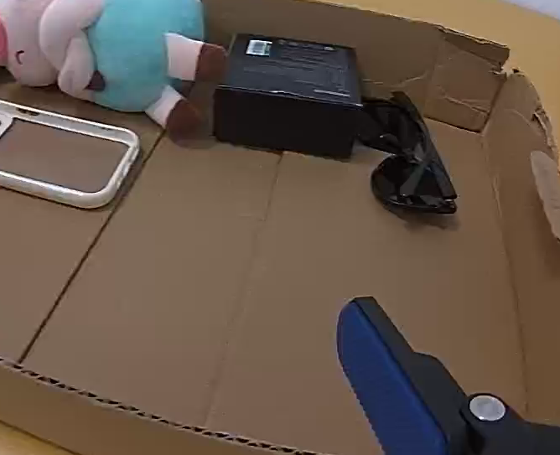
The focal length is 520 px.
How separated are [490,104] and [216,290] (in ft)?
0.968

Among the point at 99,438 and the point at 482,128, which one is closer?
the point at 99,438

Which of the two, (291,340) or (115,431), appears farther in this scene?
(291,340)

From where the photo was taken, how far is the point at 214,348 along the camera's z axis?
0.242 meters

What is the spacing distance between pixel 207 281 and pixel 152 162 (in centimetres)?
10.4

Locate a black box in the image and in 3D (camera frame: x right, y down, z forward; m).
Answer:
(289, 95), at (0.008, -0.086, 0.331)

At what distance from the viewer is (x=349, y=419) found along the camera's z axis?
0.747 feet

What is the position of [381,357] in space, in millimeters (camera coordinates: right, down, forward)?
(21, 26, 99)

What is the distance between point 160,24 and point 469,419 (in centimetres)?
30.1

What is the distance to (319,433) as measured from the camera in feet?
0.722

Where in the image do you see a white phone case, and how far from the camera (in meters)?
[28, 148], 0.309 meters

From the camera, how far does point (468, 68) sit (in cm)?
40.1

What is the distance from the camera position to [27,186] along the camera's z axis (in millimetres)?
280

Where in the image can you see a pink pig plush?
[91, 49]

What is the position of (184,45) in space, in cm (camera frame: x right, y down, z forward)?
(-5.9, -11.6, 31.0)

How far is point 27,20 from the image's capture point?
0.295m

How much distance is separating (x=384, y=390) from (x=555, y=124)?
50.3 centimetres

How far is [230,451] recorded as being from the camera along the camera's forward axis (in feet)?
0.455

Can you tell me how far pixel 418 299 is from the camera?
0.943 ft

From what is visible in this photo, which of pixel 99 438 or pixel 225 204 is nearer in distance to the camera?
pixel 99 438
